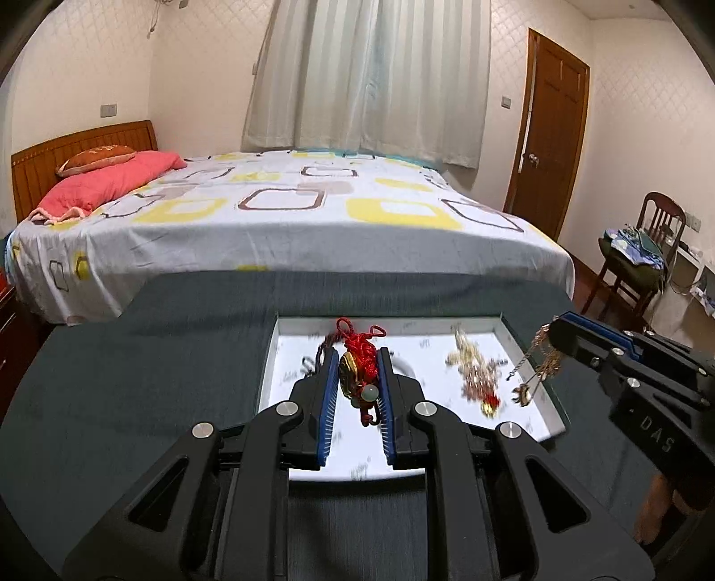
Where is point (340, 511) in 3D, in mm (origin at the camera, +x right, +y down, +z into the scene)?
(-14, 188, 177)

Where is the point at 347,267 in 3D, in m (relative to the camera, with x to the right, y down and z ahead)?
(-0.021, -0.042, 0.548)

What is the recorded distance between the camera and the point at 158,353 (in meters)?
0.291

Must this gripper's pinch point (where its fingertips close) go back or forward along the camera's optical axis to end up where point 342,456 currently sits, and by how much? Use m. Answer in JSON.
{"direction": "forward", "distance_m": 0.092}

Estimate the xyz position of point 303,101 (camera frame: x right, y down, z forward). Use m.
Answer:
(-0.348, -1.191, 1.441)

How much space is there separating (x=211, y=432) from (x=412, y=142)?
6.287 ft

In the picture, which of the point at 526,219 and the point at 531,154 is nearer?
the point at 531,154

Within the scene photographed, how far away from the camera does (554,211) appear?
2039mm

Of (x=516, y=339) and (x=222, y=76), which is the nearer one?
(x=516, y=339)

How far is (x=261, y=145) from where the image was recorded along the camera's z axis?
159.2 cm

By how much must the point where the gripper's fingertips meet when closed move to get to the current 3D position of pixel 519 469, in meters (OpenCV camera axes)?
(0.039, 0.008, -0.084)

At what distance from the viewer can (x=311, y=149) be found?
5.360 feet

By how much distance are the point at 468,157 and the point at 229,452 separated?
2125mm

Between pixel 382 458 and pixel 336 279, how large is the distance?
338 mm

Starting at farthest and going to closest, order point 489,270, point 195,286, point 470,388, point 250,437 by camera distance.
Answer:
point 489,270 > point 195,286 > point 470,388 > point 250,437

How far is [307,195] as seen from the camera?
0.717 meters

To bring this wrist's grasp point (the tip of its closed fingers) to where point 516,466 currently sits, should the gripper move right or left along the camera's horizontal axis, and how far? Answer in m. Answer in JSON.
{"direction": "right", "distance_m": 0.038}

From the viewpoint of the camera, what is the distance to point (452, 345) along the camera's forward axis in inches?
14.26

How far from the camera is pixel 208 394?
0.259 meters

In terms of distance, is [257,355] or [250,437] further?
[257,355]

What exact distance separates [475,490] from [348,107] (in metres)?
1.884

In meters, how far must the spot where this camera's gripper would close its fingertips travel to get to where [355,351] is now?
0.015

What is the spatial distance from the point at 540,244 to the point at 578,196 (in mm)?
2248

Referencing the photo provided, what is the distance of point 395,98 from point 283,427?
6.316 ft

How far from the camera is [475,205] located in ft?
2.746

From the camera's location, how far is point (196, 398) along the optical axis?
25.1 centimetres

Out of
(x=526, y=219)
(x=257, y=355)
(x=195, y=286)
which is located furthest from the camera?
(x=526, y=219)
